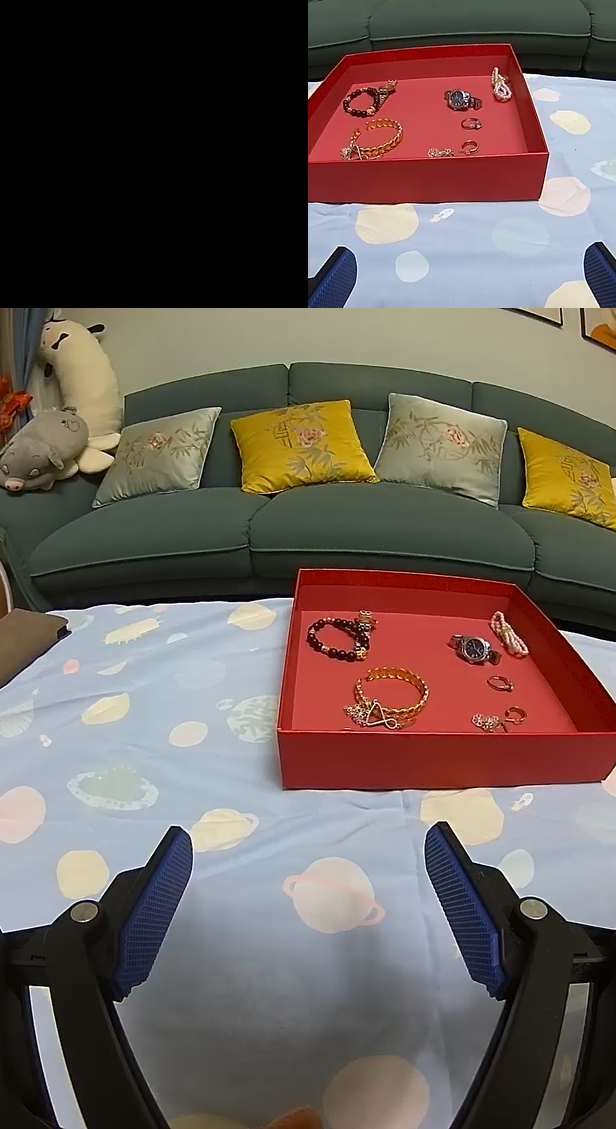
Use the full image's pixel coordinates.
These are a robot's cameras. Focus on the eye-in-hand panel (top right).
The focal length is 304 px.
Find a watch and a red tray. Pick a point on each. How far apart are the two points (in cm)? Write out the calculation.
Watch: at (460, 97), depth ~ 35.2 cm
Red tray: at (408, 180), depth ~ 23.2 cm
Difference in the image plane ~ 9.7 cm
Depth difference = 35.2 - 23.2 = 12.0 cm
Distance = sqrt(difference in the image plane**2 + depth difference**2) = sqrt(9.7**2 + 12.0**2) = 15.4 cm
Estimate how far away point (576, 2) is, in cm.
85.6
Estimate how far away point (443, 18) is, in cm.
84.8
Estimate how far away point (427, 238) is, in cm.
22.4
